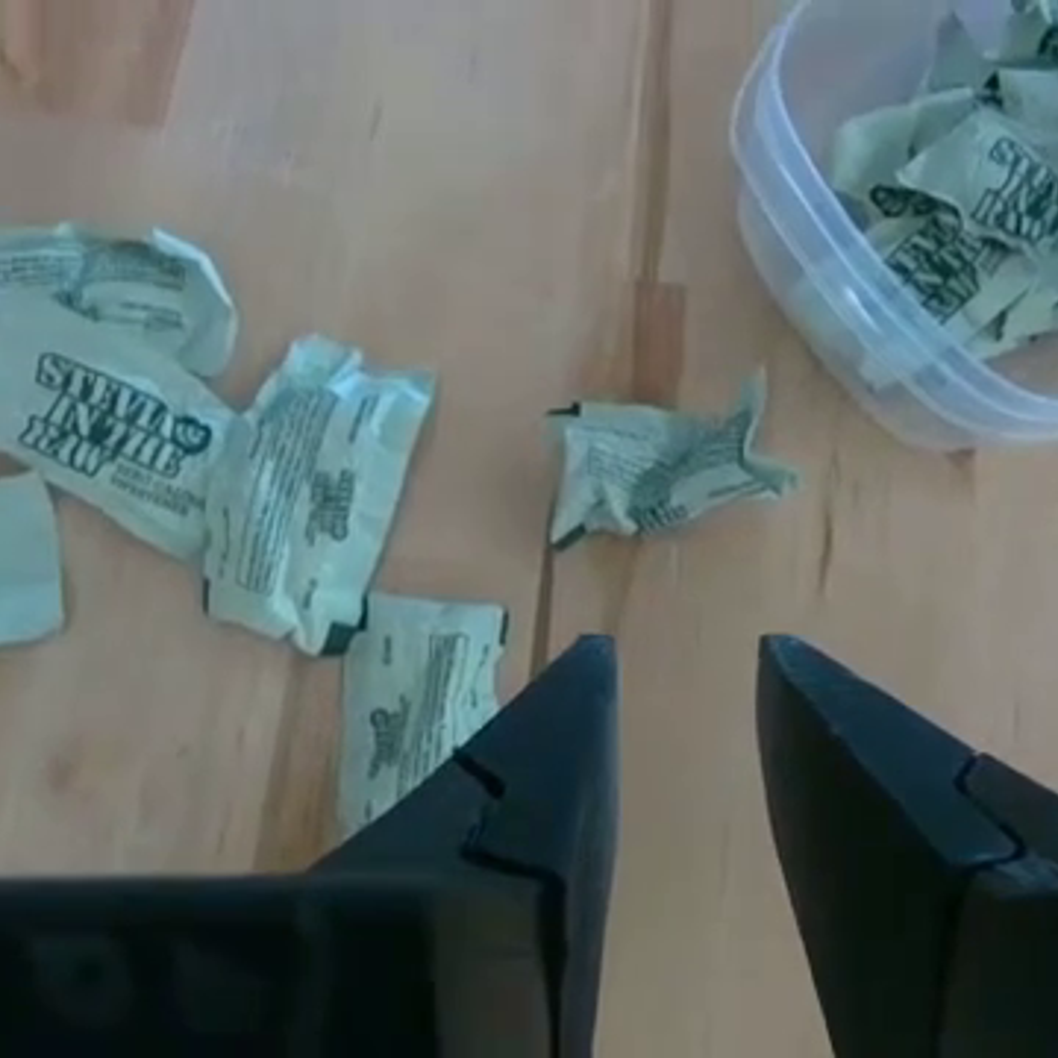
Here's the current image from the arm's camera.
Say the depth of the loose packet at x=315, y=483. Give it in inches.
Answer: It's about 6.7 inches away.
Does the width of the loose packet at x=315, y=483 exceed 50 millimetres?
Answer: Nope.
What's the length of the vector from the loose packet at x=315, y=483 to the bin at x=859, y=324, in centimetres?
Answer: That's roughly 9.8 centimetres.
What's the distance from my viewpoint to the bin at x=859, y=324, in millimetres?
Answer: Looks like 159 millimetres.
